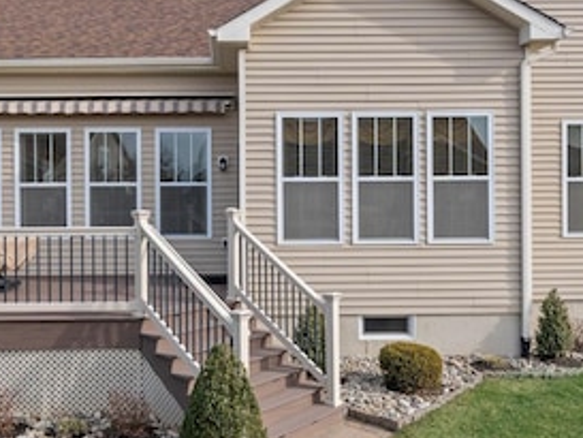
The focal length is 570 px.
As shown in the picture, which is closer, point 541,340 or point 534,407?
point 534,407

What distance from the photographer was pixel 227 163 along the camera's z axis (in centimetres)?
1000

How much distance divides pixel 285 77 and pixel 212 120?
86.7 inches

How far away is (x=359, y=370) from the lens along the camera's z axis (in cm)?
819

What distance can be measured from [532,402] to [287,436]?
126 inches

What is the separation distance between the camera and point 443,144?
8.58 metres

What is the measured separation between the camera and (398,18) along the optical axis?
329 inches

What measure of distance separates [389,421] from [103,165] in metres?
6.42

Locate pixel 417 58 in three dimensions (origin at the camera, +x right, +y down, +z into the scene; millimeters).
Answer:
(1834, -2403, 8444)

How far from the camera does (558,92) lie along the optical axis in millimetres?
9277

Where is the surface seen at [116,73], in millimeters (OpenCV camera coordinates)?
(-3185, -2636, 9822)

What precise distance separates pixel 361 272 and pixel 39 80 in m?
6.55

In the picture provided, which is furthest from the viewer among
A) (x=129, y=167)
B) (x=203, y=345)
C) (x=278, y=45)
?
(x=129, y=167)

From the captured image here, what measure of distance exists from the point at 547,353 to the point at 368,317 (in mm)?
2561

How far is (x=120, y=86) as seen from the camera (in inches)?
389

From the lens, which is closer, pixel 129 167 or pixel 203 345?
pixel 203 345

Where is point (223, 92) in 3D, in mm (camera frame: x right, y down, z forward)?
(-1272, -2307, 10056)

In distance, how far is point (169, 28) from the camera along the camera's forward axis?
34.7 ft

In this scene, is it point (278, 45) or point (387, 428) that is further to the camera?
point (278, 45)

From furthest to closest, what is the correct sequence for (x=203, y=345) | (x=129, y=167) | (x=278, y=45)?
(x=129, y=167) → (x=278, y=45) → (x=203, y=345)

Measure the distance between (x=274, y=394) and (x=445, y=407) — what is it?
84.2 inches

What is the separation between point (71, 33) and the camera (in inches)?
404

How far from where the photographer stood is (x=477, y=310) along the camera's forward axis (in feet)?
28.8
